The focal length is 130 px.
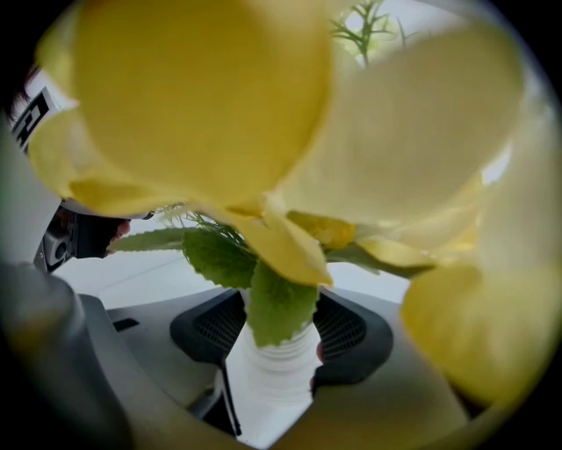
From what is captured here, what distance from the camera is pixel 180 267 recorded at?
0.388 meters

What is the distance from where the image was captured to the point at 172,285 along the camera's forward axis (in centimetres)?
29.5

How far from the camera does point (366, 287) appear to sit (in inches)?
12.70
